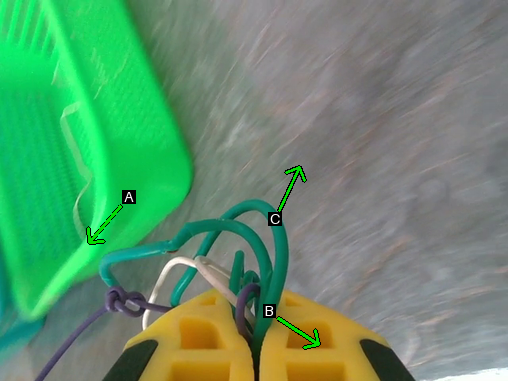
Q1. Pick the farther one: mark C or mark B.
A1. mark C

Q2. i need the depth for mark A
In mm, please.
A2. approx. 192 mm

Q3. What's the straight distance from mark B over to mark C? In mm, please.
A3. approx. 143 mm

